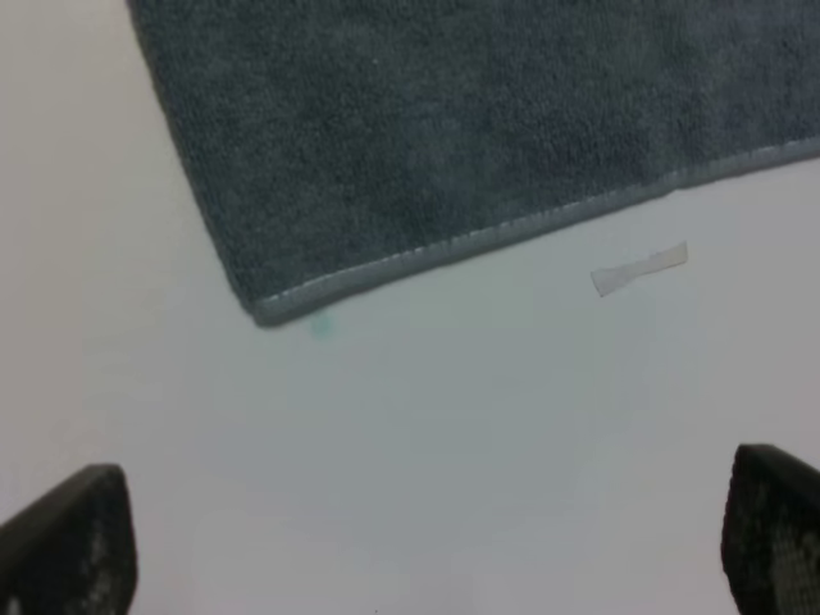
[INFO] the cloth at pixel (368, 141) vertical offset from gripper line, end-effector frame (cm; count up as positive): 2.5
[INFO] axial distance tip to the small white tape strip at pixel (607, 281) (cm): 17.5
[INFO] sideways offset of the cloth at pixel (368, 141) from fingertips (cm; count right as positive): -1.2
[INFO] the small white tape strip at pixel (607, 281) left/right of gripper: right
